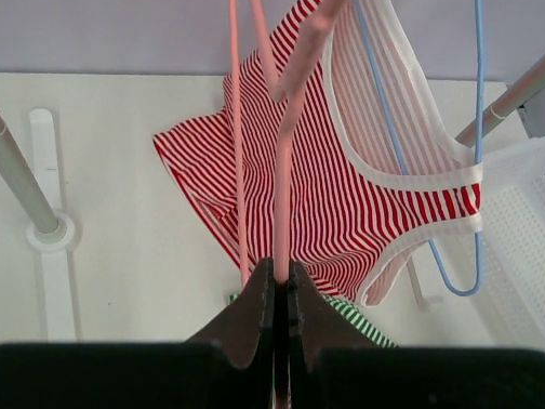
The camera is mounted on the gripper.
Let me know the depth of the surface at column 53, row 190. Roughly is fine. 564 mm
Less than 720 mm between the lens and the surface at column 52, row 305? yes
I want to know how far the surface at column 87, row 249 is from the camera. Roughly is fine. 560 mm
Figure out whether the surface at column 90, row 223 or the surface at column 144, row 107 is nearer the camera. the surface at column 90, row 223
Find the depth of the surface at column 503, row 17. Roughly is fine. 700 mm
